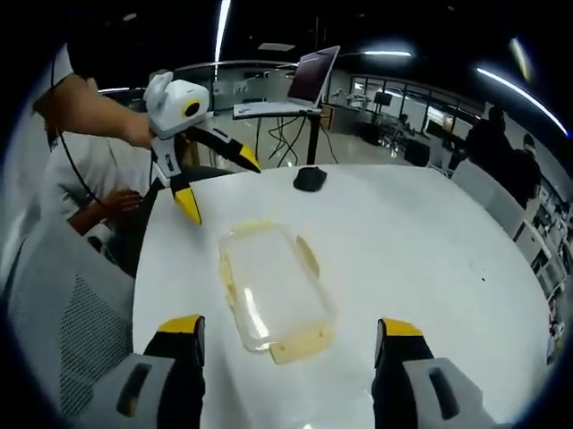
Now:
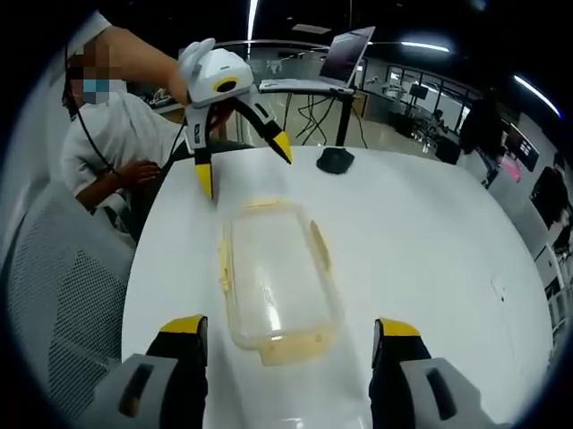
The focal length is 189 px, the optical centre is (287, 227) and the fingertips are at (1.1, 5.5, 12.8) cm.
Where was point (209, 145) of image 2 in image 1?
[183, 171]
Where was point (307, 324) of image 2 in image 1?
[307, 323]
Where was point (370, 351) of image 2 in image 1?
[372, 347]
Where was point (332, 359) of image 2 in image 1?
[334, 352]
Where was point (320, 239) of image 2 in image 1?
[309, 251]
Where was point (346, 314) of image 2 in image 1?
[340, 312]
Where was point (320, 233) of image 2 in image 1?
[308, 246]
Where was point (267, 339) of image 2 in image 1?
[274, 340]
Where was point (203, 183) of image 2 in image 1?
[188, 210]
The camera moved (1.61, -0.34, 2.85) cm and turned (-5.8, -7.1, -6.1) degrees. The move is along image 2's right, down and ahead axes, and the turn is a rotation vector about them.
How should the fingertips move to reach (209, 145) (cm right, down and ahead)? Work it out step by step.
Match in image 1: (183, 171)
Lens distortion: too large to triangulate
Depth ≈ 21.5 cm
Right of the camera ≈ -10.3 cm
Down from the camera ≈ -10.7 cm
From the fingertips = (right, down, depth) - fingertips = (-10.3, -10.7, 21.5) - (1.1, 5.5, 12.8) = (-11.4, -16.2, 8.7) cm
Would the fingertips close on that exact spot? no
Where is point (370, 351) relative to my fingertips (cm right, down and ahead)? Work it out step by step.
Match in image 1: (372, 347)
Lens distortion: too large to triangulate
Depth ≈ 14.3 cm
Right of the camera ≈ 8.1 cm
Down from the camera ≈ 12.3 cm
From the fingertips = (right, down, depth) - fingertips = (8.1, 12.3, 14.3) - (1.1, 5.5, 12.8) = (7.0, 6.8, 1.5) cm
Would the fingertips close on that exact spot? no
